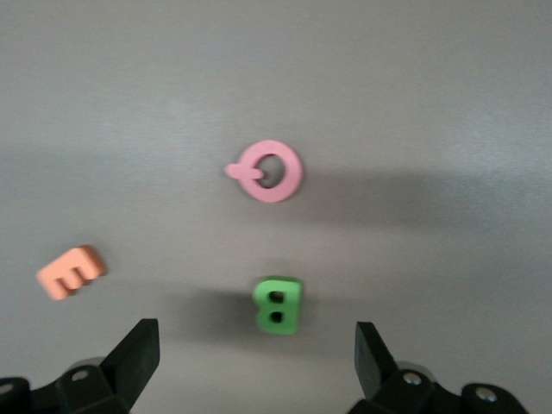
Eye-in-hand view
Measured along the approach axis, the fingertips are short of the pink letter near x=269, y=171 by twenty-seven millimetres.
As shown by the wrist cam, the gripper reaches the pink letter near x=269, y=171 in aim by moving up.
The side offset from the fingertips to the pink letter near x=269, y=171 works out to five millimetres to the right.
